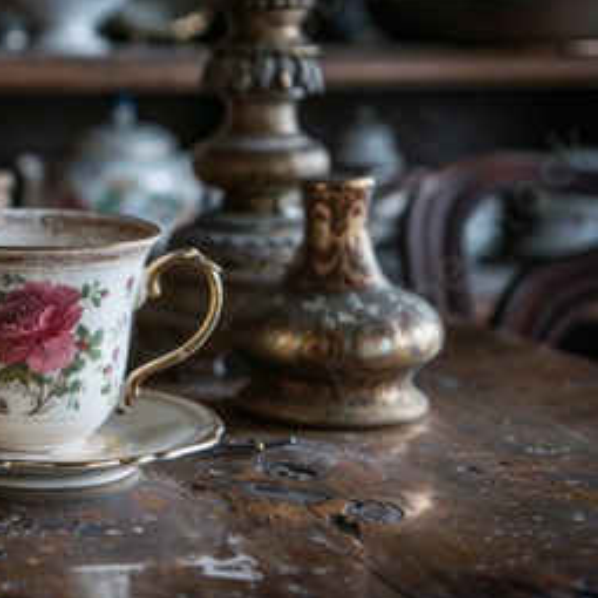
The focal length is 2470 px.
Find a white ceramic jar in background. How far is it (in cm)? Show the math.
Location: (132, 172)
Edges: (71, 151), (202, 198)
Span in the image = √((202 - 71)² + (198 - 151)²) = 139 px
Physical span ≈ 9.2 cm
Depth = focal length · physical span / span in the image = 2470 · 9.2 / 139 = 163.5 cm
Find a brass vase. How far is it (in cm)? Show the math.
Location: (334, 324)
Edges: (331, 425), (338, 177)
Span in the image = √((338 - 331)² + (425 - 177)²) = 248 px
Physical span ≈ 10.3 cm
Depth = focal length · physical span / span in the image = 2470 · 10.3 / 248 = 102.6 cm
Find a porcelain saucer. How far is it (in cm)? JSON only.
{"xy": [36, 470], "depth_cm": 91.7}
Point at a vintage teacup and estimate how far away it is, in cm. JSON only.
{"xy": [38, 317], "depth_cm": 92.2}
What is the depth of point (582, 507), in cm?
92.2
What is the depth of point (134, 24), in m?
1.776
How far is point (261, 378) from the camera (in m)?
1.046
